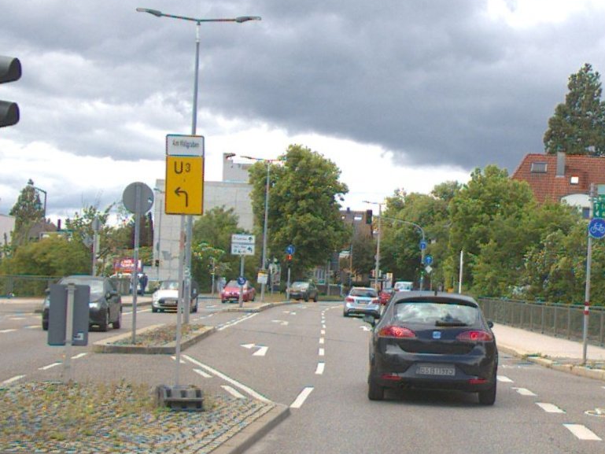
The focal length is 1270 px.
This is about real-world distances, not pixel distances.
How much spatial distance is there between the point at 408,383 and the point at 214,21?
2140 cm

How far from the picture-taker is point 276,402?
15.3 metres

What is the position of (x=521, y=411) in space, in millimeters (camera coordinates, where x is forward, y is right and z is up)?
(15937, 2780, -2236)

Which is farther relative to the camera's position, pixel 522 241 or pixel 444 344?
pixel 522 241

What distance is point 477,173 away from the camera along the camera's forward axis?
70009mm

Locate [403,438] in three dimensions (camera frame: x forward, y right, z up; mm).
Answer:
(12612, 1003, -2017)

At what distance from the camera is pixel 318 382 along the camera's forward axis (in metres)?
19.5

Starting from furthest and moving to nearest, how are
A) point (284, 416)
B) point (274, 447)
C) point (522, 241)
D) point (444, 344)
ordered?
point (522, 241), point (444, 344), point (284, 416), point (274, 447)

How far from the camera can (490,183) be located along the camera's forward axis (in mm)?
69481

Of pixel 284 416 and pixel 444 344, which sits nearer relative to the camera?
pixel 284 416

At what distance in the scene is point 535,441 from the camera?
12.8 meters

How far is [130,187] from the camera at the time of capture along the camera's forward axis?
25074 millimetres

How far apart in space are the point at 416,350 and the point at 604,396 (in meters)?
4.93

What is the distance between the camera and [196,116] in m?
36.1

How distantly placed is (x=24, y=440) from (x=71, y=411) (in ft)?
7.00

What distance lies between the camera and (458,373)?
15.9 metres

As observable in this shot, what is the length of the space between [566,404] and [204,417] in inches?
255

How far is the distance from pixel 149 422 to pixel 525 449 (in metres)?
3.63

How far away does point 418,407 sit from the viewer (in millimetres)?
16064

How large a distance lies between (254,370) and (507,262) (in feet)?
147

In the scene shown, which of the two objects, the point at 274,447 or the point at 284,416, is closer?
the point at 274,447

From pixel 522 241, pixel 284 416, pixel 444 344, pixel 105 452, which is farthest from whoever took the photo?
pixel 522 241

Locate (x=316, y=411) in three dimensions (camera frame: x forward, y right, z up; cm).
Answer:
(1512, 17, -209)
